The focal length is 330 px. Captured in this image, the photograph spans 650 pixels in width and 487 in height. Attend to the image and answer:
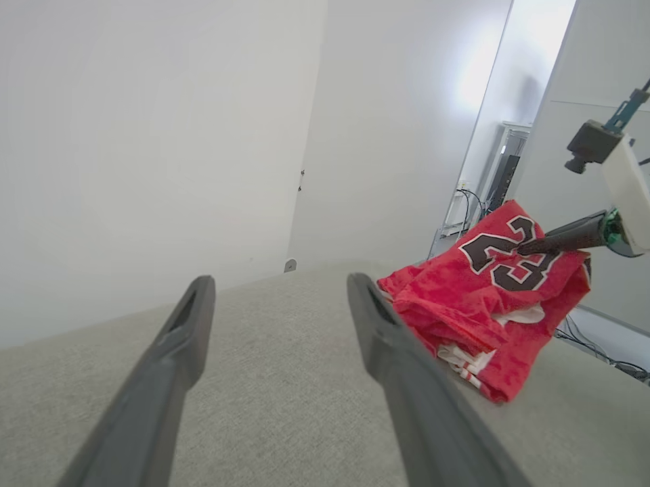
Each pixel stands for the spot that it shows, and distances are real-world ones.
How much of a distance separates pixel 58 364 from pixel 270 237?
1.563 feet

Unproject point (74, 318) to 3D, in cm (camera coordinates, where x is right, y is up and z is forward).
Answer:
(-35.1, -10.5, 42.0)

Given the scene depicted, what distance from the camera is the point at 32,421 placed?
186 mm

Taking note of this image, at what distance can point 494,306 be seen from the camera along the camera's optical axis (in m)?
0.351

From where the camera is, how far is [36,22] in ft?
1.004

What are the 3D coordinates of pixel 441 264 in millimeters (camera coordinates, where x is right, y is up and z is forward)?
(132, -24, 392)

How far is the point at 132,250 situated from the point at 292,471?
0.398 meters

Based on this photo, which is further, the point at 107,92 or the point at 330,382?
the point at 107,92

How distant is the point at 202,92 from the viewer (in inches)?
18.78

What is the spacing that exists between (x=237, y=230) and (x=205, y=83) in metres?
0.252

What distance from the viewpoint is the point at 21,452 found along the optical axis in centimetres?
16.5

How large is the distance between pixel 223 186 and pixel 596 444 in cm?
56.1

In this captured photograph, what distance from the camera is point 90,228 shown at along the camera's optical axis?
408 mm

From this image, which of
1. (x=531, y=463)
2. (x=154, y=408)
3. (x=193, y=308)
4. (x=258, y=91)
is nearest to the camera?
(x=154, y=408)

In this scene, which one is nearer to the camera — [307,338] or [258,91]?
[307,338]

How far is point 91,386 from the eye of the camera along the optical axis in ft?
0.735

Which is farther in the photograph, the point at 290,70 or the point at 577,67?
the point at 577,67

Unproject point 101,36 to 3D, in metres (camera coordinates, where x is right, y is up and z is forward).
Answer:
(-0.259, 0.244, 0.356)

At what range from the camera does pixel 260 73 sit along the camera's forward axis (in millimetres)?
546

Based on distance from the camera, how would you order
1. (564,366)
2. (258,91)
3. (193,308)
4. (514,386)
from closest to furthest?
(193,308) → (514,386) → (564,366) → (258,91)

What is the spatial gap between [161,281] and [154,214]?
11.6 centimetres

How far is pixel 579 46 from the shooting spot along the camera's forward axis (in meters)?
1.201

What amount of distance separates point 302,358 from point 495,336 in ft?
0.610
